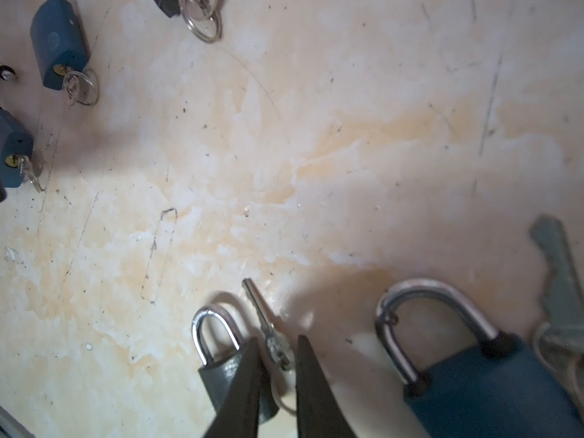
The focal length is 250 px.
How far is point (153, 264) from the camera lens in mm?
135

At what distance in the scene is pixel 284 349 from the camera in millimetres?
106

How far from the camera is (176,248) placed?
0.127m

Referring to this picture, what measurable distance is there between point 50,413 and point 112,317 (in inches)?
5.32

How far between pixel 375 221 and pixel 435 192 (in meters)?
0.020

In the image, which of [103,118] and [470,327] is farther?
[103,118]

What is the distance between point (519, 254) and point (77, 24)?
24.0 centimetres

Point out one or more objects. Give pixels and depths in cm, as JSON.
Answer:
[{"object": "small black padlock", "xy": [219, 369], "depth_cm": 10.7}]

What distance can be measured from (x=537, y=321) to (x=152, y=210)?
162 millimetres

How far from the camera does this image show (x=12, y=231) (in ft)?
0.650

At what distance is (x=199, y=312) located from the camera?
120mm

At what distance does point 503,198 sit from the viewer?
3.05 inches

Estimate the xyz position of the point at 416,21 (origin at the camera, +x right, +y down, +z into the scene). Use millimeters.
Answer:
(40, -60, 81)

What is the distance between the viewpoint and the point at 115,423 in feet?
0.526

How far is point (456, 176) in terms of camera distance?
81 mm

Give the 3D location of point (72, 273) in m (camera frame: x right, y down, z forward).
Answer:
(-0.159, 0.037, 0.167)

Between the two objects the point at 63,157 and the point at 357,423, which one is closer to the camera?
the point at 357,423

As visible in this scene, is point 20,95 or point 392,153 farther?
point 20,95
